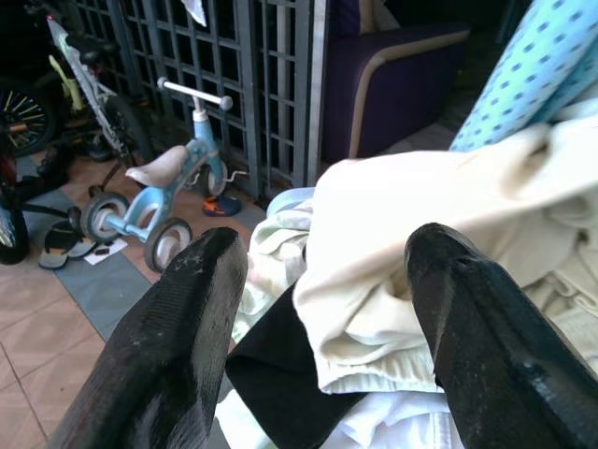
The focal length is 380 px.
**Is the point at (440, 186) more remote from the camera than the little blue tricycle @ (160, 192)? Yes or no?**
No

**Let me know the depth of the point at (194, 249). No need to be exact.**
0.08 metres

**What's the depth to the point at (352, 341)? No need to be exact.**
0.18 metres

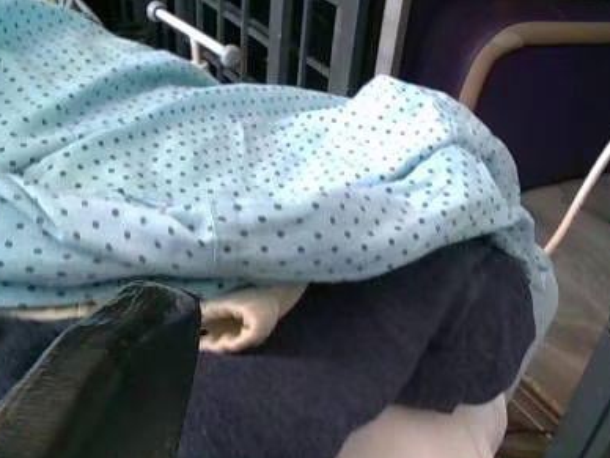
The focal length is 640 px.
**Is the point at (129, 304) more remote from the camera than the navy garment @ (359, 353)? Yes or no?**
No

**Let me know the depth of the point at (104, 71). No need to be exact.**
0.28 metres

**What's the depth to the point at (356, 128)? No need to be exact.**
0.27 metres

